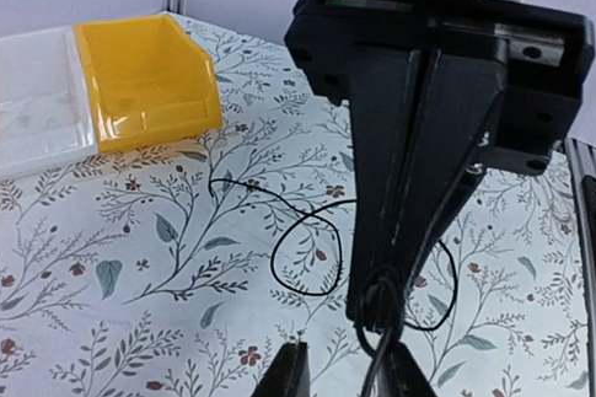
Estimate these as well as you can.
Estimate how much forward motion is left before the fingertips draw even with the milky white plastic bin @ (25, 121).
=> 0.268 m.
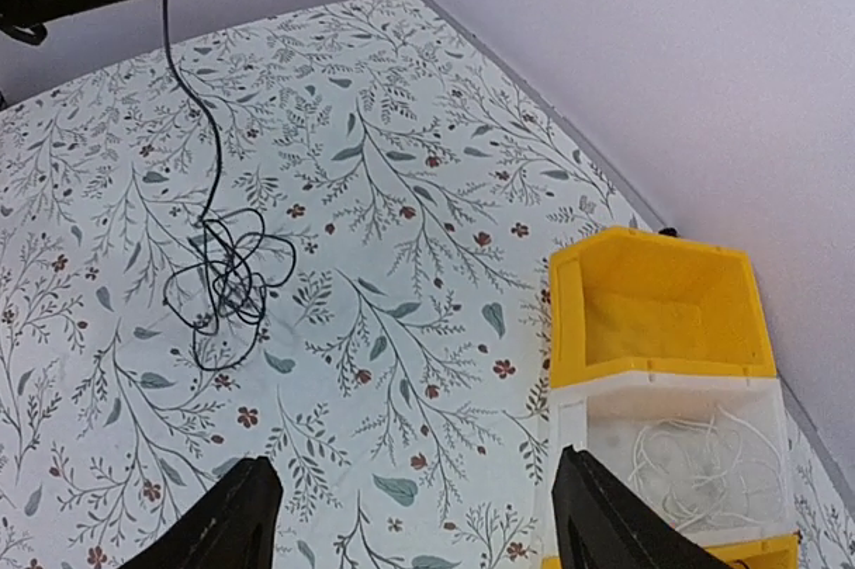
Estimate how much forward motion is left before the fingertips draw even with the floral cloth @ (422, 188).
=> 0.385 m.
